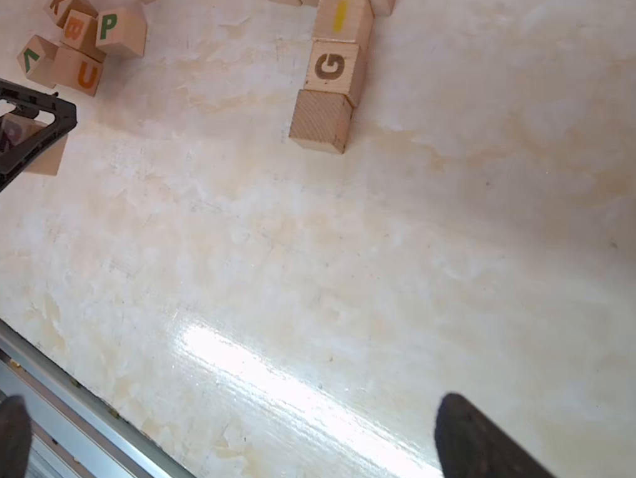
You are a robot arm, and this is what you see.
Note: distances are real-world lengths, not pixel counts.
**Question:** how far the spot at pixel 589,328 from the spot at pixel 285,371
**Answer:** 16.3 cm or so.

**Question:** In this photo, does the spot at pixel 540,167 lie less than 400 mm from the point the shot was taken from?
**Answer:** Yes.

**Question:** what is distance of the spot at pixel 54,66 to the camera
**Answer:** 31.6 cm or so.

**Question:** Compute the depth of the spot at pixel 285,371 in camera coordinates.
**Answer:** The camera is 28.7 cm from the spot at pixel 285,371.

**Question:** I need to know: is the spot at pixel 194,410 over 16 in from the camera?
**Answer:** No.

